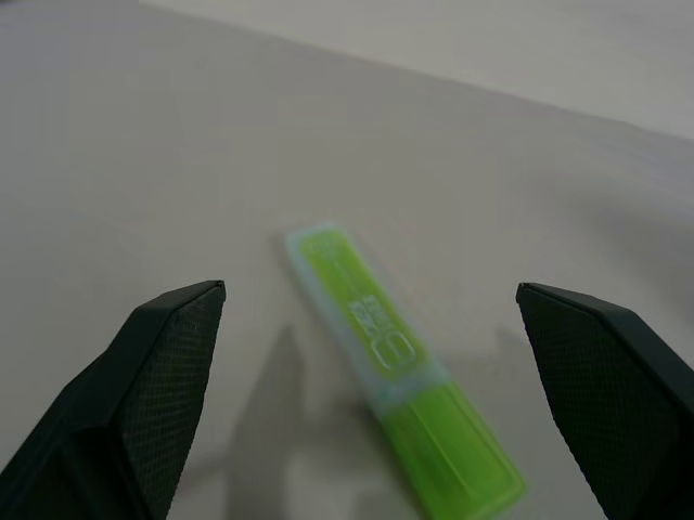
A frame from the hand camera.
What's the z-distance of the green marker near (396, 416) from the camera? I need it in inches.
5.2 inches

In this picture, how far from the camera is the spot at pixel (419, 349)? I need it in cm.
14.9 centimeters

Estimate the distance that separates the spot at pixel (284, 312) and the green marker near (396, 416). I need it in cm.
5.4 centimeters

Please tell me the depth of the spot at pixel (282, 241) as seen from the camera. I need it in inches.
7.0 inches

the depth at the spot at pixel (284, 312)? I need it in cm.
15.7 centimeters

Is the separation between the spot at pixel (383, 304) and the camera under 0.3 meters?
yes

